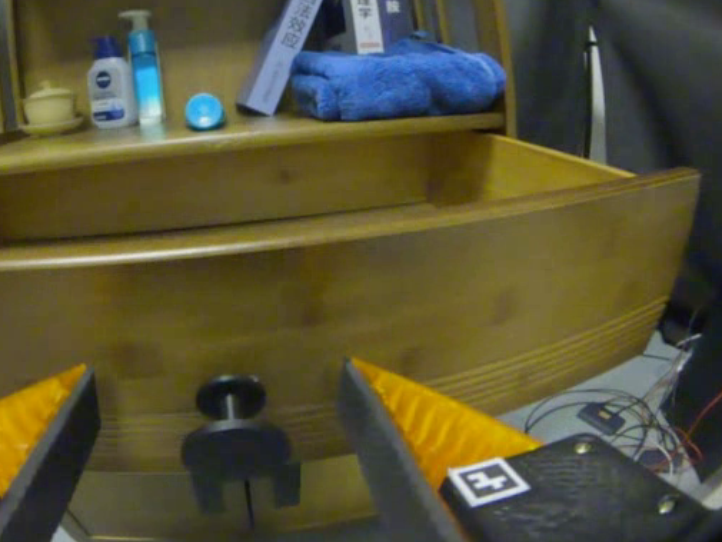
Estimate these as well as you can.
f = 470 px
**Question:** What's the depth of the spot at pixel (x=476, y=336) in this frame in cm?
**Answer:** roughly 18.6 centimeters

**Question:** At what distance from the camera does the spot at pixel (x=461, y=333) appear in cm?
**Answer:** roughly 18.2 centimeters

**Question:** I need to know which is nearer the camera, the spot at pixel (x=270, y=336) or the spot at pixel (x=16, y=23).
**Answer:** the spot at pixel (x=270, y=336)

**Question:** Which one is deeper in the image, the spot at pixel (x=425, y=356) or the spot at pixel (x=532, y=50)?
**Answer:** the spot at pixel (x=532, y=50)

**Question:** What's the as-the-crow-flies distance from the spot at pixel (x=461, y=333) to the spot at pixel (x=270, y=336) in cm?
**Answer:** roughly 7.5 centimeters

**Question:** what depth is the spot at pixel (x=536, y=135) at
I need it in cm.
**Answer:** roughly 88.6 centimeters

